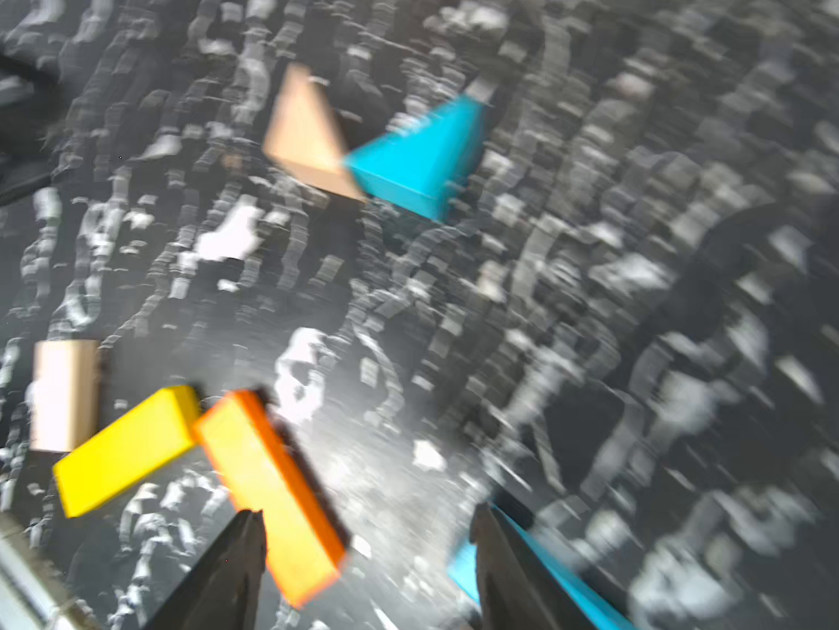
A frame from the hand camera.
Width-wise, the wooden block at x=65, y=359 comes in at 0.037 m.
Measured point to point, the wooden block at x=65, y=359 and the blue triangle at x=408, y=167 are 0.220 m apart.
